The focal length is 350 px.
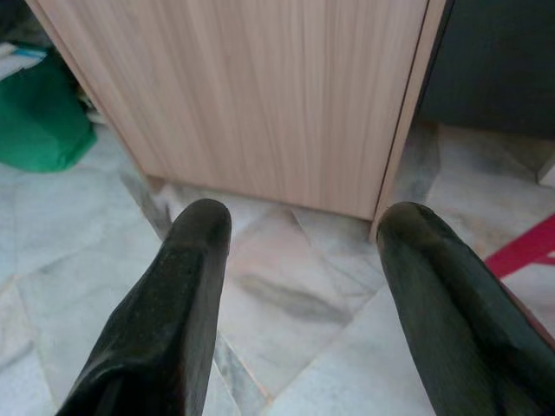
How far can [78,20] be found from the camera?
20.85 inches

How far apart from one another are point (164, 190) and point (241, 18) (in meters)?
0.590

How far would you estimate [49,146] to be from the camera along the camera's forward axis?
95.8cm

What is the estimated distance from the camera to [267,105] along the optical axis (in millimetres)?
555

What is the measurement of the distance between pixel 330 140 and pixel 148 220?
537 millimetres

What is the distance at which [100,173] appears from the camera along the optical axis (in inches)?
38.91

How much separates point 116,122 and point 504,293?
78.0 cm

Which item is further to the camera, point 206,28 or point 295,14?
point 206,28

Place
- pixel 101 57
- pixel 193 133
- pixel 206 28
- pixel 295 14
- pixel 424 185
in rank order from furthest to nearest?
pixel 424 185 > pixel 193 133 > pixel 101 57 > pixel 206 28 > pixel 295 14

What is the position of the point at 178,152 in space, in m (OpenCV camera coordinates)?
(-0.211, -0.108, 0.740)

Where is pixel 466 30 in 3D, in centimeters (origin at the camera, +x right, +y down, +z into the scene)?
(28.5, -26.1, 52.9)

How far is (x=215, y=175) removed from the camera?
0.772 meters

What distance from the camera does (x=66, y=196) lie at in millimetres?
951

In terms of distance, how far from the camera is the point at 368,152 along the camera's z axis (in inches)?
22.54

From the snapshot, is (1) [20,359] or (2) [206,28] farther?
(1) [20,359]

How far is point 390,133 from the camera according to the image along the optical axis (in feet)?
1.722

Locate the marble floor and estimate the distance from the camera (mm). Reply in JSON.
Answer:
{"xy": [285, 303], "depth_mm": 737}
